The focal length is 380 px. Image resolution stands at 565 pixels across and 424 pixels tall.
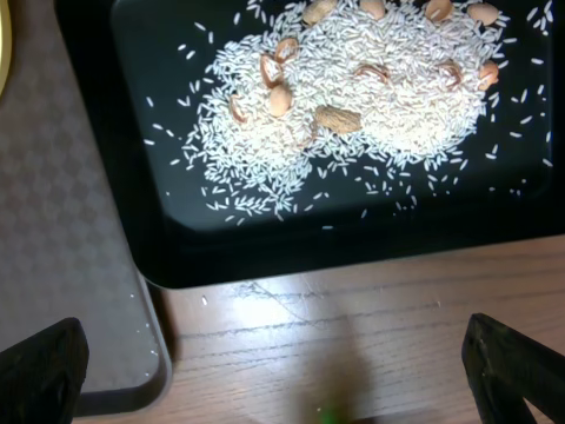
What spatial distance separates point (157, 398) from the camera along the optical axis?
0.29 meters

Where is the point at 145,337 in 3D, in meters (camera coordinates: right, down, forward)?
(-0.106, 0.097, 0.290)

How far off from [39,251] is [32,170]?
61mm

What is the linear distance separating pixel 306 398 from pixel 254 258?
0.13m

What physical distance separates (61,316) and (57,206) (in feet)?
0.29

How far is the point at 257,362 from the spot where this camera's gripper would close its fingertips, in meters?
0.22

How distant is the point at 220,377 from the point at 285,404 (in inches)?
2.21

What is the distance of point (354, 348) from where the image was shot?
0.29 metres

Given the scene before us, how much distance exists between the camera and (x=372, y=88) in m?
0.23

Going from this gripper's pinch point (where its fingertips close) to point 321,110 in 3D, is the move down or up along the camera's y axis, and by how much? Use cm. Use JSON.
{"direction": "up", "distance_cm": 9.5}

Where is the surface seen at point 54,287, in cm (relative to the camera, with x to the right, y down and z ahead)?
(-17.3, 5.8, 28.1)

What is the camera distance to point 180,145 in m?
0.25

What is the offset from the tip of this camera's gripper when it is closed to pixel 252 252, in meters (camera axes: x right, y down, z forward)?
(-0.016, -0.007, 0.162)

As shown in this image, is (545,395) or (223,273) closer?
(545,395)

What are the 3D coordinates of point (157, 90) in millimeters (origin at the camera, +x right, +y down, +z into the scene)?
(-79, -77, 236)

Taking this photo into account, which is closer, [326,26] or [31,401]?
[31,401]

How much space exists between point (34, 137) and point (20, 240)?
3.12 inches

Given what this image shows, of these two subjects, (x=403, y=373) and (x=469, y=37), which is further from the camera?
(x=403, y=373)

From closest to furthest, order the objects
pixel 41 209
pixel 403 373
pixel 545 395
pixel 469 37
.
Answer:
1. pixel 545 395
2. pixel 469 37
3. pixel 41 209
4. pixel 403 373

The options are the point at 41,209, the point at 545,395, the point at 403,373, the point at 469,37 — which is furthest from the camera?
the point at 403,373

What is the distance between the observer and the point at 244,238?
262 millimetres

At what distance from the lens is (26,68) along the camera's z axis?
0.24 metres

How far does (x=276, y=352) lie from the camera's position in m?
0.29

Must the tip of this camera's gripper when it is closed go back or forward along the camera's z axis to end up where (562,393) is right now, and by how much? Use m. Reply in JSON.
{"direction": "back", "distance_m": 0.028}

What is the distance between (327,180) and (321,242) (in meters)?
0.04

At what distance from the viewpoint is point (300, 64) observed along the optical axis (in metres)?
0.23

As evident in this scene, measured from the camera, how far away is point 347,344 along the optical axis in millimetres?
286
